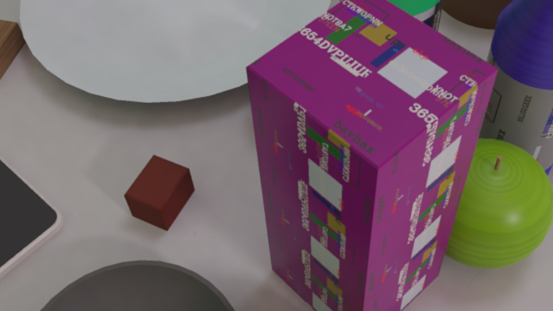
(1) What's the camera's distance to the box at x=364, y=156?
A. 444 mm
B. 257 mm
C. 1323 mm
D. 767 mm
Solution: B. 257 mm
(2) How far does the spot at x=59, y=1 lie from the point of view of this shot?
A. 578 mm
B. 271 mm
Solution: A. 578 mm
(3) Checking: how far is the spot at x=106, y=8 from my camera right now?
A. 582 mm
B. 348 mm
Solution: A. 582 mm
